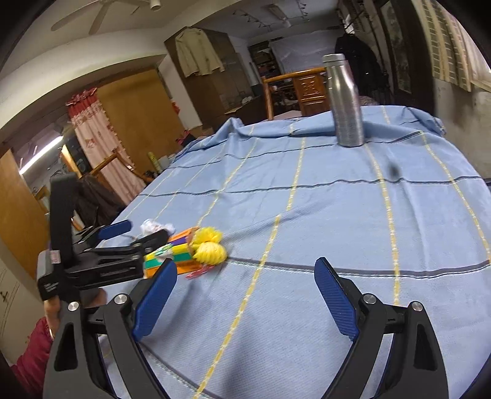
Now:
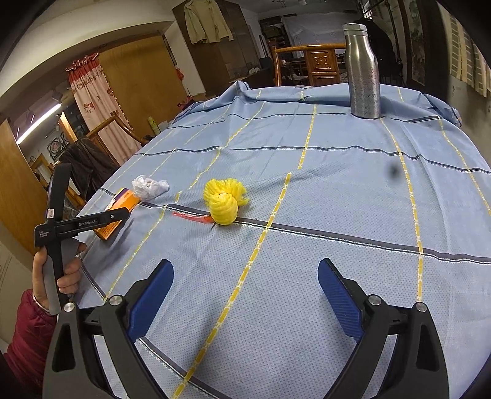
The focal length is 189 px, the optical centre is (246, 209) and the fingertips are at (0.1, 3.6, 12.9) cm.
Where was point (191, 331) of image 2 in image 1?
[201, 353]
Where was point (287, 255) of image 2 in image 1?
[277, 288]
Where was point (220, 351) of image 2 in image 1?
[227, 367]
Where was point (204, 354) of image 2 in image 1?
[213, 370]
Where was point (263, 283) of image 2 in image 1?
[259, 311]
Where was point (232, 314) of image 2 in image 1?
[234, 337]
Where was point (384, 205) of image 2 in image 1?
[365, 234]
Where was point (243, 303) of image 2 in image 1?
[243, 328]
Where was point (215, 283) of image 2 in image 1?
[219, 314]
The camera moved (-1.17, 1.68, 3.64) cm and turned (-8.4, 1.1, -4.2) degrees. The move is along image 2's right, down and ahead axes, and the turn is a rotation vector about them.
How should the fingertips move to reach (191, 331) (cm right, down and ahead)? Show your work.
Match in image 1: (201, 353)
Lens distortion: too large to triangulate
Depth by eye ≈ 13.2 cm
Right of the camera ≈ -4.8 cm
Down from the camera ≈ 10.5 cm
From the fingertips = (right, down, depth) - fingertips = (-4.8, 10.5, 13.2) - (0.1, 3.6, 12.9) = (-4.9, 6.9, 0.3) cm
Between the fingers? no
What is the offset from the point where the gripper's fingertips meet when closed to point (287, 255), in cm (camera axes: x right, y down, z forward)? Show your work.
Match in image 1: (277, 288)
Lens distortion: too large to triangulate
Depth by eye ≈ 16.2 cm
Right of the camera ≈ 3.6 cm
Down from the camera ≈ 4.1 cm
From the fingertips = (right, down, depth) - fingertips = (3.6, 4.1, 16.2) - (0.1, 3.6, 12.9) = (3.5, 0.5, 3.3) cm
Between the fingers? no
